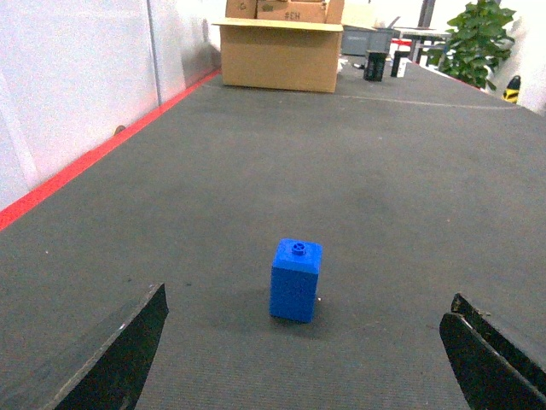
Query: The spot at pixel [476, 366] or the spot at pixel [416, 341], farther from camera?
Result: The spot at pixel [416, 341]
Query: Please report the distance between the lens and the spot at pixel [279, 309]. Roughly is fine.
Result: 36 centimetres
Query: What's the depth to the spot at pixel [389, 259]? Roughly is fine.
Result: 46 centimetres
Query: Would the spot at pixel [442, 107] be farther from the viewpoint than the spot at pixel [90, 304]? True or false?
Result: True
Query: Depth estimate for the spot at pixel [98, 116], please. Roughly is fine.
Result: 79 centimetres
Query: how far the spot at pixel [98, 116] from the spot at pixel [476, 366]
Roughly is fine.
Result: 88 centimetres
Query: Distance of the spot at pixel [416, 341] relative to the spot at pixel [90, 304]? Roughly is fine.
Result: 34 centimetres
